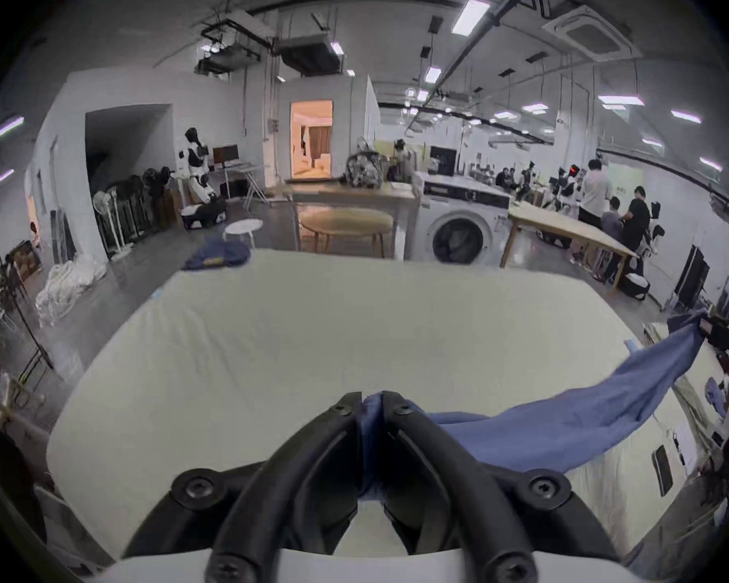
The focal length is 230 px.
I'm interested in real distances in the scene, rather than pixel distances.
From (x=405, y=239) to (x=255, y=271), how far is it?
1.095 metres

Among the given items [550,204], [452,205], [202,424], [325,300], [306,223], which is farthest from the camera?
[550,204]

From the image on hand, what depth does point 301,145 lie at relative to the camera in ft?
17.969

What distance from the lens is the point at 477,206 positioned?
124.4 centimetres

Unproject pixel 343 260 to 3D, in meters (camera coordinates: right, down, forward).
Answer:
(-0.084, -0.122, 0.919)

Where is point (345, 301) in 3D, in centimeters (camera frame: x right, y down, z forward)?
(-5.6, 2.9, 69.2)

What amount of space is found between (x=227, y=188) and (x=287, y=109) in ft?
8.956

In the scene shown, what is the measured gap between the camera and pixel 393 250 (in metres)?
1.826

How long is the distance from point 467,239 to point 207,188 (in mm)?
3540

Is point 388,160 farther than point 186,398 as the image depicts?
Yes

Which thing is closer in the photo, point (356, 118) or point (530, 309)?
point (530, 309)

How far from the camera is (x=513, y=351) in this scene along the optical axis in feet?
1.756

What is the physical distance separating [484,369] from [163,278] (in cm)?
276.4

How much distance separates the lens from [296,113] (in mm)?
4961

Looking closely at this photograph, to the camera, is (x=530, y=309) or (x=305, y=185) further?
(x=305, y=185)

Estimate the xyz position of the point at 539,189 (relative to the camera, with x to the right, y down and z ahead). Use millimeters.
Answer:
(4816, -2817, 4826)

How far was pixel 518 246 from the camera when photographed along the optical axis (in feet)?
10.058

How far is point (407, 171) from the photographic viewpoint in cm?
519.6

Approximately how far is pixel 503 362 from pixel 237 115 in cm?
669.9

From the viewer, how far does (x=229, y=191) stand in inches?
166.48

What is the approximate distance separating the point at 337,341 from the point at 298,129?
6.756m

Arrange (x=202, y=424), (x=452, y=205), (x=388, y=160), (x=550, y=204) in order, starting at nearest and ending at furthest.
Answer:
(x=202, y=424)
(x=452, y=205)
(x=550, y=204)
(x=388, y=160)

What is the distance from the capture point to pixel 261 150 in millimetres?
4618
